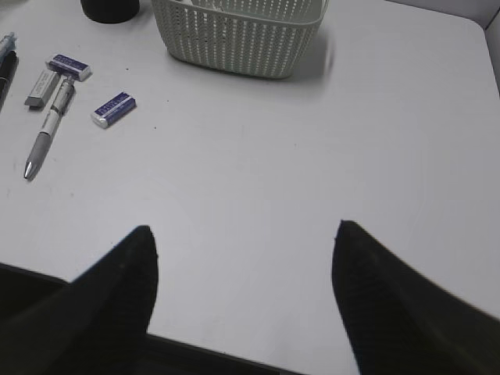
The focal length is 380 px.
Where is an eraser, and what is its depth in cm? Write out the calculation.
Pixel: (114, 110)
Opposite edges: (95, 123), (131, 97)
Size in pixels = √((131 - 95)² + (123 - 97)²) = 44 px
True size ≈ 5.0 cm
Distance from the camera = focal length × true size / size in pixels = 380 × 5.0 / 44 = 43.2 cm
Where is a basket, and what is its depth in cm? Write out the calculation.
Pixel: (243, 35)
Opposite edges: (162, 39), (311, 39)
Size in pixels = 311 - 162 = 149 px
True size ≈ 18.1 cm
Distance from the camera = focal length × true size / size in pixels = 380 × 18.1 / 149 = 46.2 cm
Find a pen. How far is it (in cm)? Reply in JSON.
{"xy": [48, 133], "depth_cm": 40.5}
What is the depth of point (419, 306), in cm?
7.6
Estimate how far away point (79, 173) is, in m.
0.390
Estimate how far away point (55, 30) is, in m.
0.510
